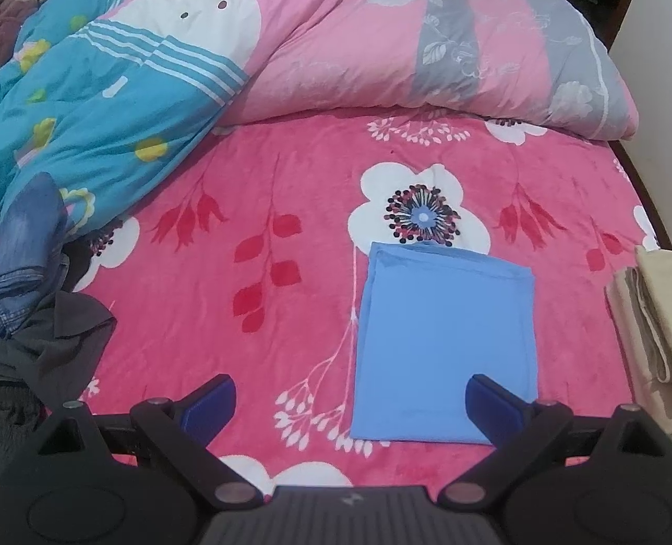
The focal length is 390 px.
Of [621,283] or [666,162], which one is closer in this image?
[621,283]

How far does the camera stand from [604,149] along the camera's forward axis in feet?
2.388

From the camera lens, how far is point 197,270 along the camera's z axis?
1.857 feet

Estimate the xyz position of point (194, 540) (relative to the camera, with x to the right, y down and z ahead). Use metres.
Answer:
(-0.022, 0.041, 0.047)

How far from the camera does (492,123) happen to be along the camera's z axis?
72.4 cm

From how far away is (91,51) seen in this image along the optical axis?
571 millimetres

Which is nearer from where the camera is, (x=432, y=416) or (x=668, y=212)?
(x=432, y=416)

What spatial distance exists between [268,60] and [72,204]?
1.403 feet

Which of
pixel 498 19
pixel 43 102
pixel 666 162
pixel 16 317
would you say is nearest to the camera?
pixel 16 317

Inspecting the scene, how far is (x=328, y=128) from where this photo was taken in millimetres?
700

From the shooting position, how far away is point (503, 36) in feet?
2.220

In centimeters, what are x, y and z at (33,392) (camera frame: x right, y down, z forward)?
(-41.2, 15.5, 39.4)

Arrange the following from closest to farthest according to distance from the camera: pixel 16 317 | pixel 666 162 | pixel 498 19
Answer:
pixel 16 317, pixel 498 19, pixel 666 162

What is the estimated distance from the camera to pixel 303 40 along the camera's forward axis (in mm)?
645

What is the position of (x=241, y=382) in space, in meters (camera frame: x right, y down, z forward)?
(-0.120, 0.138, 0.477)

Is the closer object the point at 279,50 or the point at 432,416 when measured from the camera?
the point at 432,416

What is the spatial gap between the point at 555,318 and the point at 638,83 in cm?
147.5

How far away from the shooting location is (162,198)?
63.5 centimetres

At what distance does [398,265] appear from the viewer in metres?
0.554

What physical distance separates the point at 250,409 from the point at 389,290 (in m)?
0.242

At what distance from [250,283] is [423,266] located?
24.7cm

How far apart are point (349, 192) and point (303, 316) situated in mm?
227

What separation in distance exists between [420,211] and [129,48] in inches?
24.51
